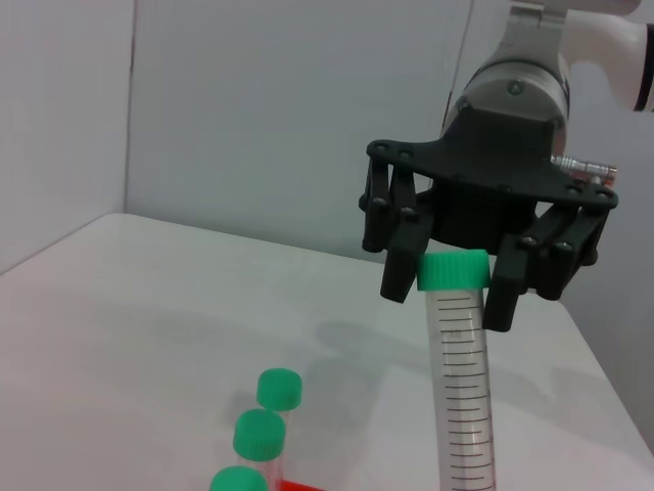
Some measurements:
line length the point at x=62, y=252 to the point at x=347, y=43 (centimeters): 39.8
the point at x=316, y=104 compared to the green cap at x=452, y=269, nearer: green cap at x=452, y=269
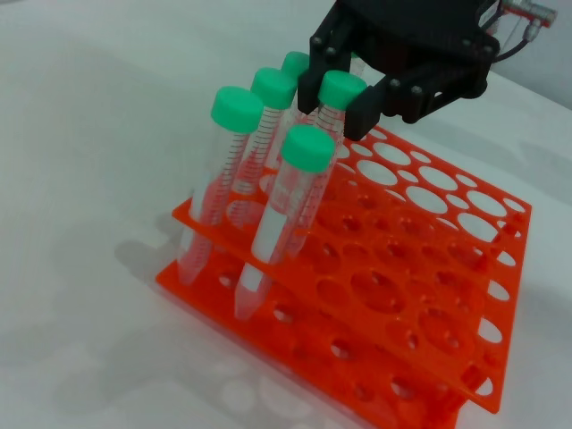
line length the rack at x=385, y=336 to the point at x=154, y=354 (centimeters): 10.7
the point at x=554, y=105 compared to the point at x=85, y=338, nearer: point at x=85, y=338
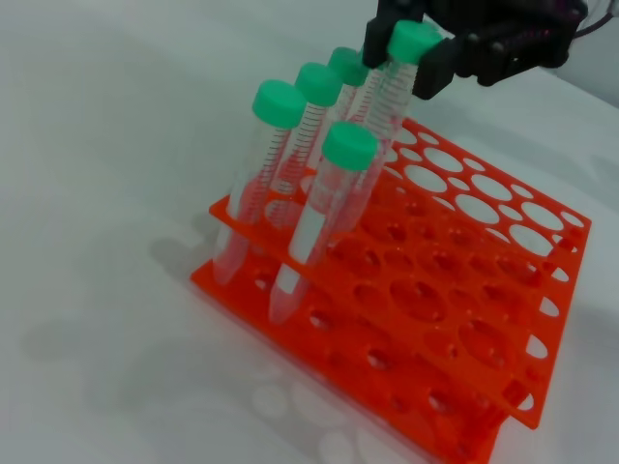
line length the point at x=300, y=75 to the point at x=229, y=110 (centimeters): 19.6
the tube at x=387, y=107 compared to the point at x=229, y=110, nearer: tube at x=387, y=107
